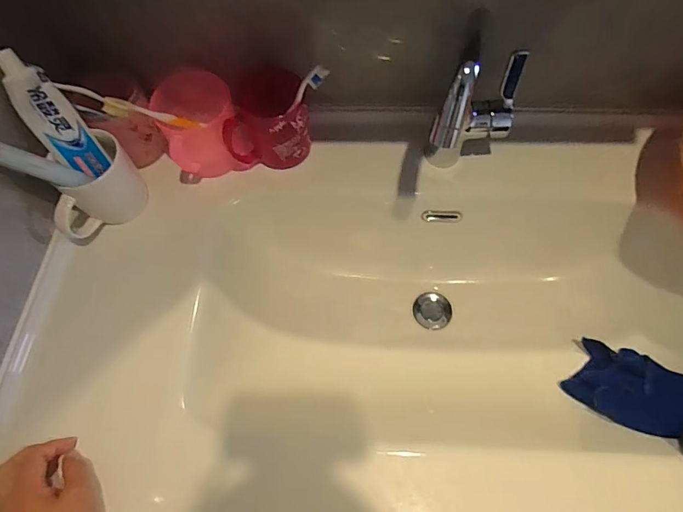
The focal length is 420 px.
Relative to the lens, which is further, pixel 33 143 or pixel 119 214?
pixel 119 214

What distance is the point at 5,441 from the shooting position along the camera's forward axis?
1.432 ft

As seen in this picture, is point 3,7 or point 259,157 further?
point 259,157

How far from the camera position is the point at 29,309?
0.484m

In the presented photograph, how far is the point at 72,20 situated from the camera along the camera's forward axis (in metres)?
0.480

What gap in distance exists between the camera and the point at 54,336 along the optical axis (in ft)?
1.615

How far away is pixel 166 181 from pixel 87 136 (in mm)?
108

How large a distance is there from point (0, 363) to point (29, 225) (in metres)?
0.153

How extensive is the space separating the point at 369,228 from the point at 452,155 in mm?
154

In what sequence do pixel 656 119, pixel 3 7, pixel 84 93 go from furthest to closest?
pixel 656 119 > pixel 84 93 > pixel 3 7

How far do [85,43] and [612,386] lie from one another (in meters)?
0.740

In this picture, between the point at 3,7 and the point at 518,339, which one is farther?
the point at 518,339

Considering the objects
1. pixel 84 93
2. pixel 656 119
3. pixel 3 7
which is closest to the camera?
pixel 3 7

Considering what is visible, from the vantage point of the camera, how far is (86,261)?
52.7 cm

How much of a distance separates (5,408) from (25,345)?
67mm

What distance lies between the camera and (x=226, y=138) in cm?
52.1

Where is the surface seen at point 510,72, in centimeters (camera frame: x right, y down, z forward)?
(19.1, -20.9, 48.1)

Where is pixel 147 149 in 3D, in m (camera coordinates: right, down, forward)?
(-0.271, -0.149, 0.591)

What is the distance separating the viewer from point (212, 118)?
0.536 m

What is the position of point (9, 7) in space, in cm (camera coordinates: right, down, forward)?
(-34.0, -25.5, 43.4)

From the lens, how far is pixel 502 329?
638mm

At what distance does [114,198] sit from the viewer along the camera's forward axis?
513 millimetres

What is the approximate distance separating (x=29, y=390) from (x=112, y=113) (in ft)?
1.040
